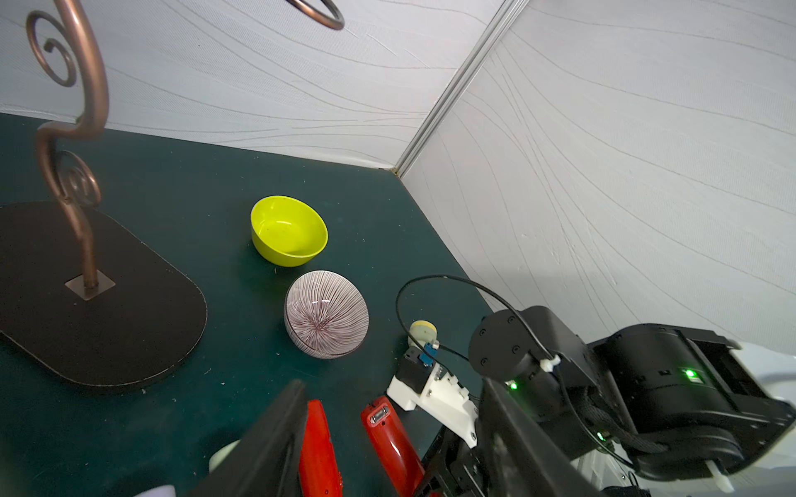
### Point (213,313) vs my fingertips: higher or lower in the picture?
Higher

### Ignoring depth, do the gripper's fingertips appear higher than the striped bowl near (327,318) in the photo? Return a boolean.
False

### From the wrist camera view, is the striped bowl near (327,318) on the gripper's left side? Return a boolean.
True

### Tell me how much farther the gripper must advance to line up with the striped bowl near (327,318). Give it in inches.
9.5

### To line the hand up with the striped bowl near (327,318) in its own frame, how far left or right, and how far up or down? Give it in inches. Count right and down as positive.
(-3.6, 7.1)

